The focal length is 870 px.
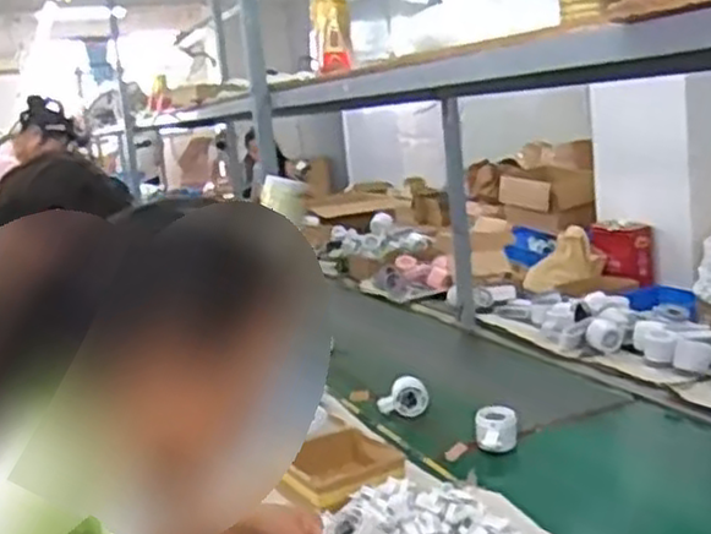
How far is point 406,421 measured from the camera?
1511 mm

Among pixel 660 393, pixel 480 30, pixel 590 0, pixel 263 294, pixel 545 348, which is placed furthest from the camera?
pixel 545 348

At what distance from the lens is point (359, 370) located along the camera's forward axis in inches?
68.05

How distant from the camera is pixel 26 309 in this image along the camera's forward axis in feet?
2.38

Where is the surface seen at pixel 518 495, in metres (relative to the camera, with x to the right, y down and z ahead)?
(0.232, 0.324, 1.238)

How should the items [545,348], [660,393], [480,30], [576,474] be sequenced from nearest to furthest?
[480,30] → [576,474] → [660,393] → [545,348]

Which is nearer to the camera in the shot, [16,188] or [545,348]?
[16,188]

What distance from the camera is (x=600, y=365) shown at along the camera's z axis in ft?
5.36

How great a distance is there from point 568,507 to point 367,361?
65.5 cm

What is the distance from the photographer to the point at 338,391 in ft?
5.38

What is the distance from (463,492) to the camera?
111.7 cm

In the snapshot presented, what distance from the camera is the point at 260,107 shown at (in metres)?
1.76

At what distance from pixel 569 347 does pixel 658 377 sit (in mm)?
232

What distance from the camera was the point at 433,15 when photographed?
1.16m

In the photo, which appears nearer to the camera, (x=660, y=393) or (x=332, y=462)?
(x=332, y=462)

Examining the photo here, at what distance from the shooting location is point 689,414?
1411 mm

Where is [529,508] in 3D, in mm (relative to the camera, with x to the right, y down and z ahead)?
(245, 341, 1228)

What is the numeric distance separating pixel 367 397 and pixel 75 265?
0.84 m

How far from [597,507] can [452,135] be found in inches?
40.12

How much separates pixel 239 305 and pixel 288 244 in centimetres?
6.8

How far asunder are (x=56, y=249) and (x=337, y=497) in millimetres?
553

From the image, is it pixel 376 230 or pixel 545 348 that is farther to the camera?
pixel 376 230

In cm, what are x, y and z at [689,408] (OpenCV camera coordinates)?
(54.6, 23.1, 141.8)
